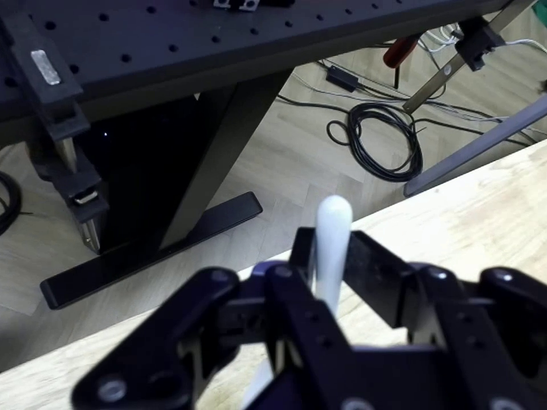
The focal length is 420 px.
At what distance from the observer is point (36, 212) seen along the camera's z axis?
3.325 ft

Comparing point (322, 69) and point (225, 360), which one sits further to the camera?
point (322, 69)

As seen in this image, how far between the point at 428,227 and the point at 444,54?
1621mm

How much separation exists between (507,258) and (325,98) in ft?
3.492

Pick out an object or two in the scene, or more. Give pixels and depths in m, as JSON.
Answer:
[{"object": "teaspoon", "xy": [333, 247], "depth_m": 0.166}]

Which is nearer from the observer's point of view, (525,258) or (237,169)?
(525,258)

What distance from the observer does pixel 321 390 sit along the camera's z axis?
0.241 ft

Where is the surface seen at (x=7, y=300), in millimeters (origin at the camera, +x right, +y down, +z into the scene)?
(-602, 218, 923)

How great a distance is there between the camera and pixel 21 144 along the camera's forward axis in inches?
41.63

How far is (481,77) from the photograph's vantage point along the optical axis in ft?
6.327

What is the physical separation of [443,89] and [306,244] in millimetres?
1850

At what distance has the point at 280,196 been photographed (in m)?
1.300

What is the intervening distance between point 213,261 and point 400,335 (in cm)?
105.7

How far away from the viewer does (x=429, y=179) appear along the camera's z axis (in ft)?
4.634

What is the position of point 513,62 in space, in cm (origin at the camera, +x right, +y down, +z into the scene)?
(115.7, -69.0, 207.0)

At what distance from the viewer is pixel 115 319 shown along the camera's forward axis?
993mm

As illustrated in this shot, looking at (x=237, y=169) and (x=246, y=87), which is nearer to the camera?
(x=246, y=87)

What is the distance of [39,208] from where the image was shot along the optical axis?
40.17 inches
